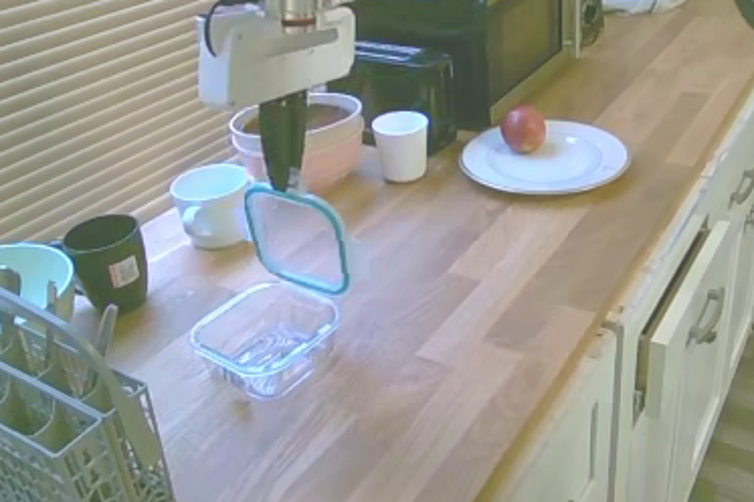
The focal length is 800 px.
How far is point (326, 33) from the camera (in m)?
0.79
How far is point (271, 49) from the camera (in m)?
0.72
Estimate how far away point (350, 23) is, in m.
0.81
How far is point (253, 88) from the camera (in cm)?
70.0
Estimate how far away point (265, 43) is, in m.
0.71
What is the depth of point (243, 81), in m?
0.69
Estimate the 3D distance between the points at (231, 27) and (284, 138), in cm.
13.7
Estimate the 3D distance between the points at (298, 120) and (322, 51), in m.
0.07
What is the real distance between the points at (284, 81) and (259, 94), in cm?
3.5
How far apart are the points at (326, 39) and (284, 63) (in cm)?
7.1
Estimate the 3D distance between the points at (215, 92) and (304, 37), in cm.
11.7
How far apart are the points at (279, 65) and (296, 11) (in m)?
0.05
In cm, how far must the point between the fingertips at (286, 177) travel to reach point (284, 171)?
1.6
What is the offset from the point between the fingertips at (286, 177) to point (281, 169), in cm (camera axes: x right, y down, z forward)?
-0.1, -0.8, -1.5
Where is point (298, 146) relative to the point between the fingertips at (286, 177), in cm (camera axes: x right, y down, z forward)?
1.4, -3.0, -0.9
